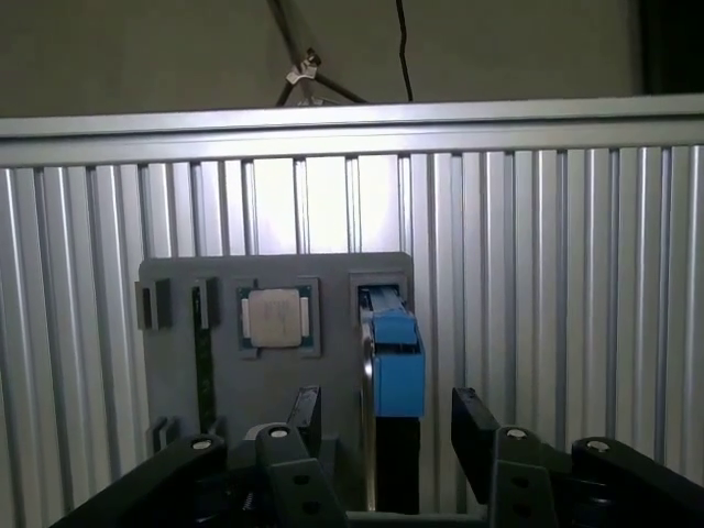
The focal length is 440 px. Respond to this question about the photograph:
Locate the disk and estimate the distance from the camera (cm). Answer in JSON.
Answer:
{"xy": [396, 352], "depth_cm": 17.3}

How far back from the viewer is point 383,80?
1.036 meters

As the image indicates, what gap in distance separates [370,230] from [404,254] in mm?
32

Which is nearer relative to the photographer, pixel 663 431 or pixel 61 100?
pixel 663 431

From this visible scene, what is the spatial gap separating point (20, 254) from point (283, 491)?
35.0 cm

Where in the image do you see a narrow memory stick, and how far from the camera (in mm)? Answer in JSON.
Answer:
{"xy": [204, 352], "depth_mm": 314}

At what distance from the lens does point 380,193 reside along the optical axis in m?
0.324

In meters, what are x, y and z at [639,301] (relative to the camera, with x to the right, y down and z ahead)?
(0.222, 0.025, 0.332)

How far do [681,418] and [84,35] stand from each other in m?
1.340

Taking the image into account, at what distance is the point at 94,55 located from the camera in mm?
1045

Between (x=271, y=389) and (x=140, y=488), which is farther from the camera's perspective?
(x=271, y=389)

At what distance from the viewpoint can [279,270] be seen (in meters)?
0.317

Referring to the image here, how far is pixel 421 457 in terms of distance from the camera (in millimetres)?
342

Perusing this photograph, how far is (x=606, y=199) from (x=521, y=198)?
0.212 feet

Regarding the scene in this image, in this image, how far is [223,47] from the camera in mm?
1037

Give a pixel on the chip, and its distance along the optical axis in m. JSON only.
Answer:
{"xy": [276, 317], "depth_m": 0.309}

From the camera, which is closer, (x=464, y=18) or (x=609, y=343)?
(x=609, y=343)

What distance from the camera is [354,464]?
1.082 feet

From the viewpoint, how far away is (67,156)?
1.057 ft

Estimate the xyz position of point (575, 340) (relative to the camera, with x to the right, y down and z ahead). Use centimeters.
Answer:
(17.3, 5.5, 33.4)

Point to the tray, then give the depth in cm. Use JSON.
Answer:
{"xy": [177, 281], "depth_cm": 31.9}
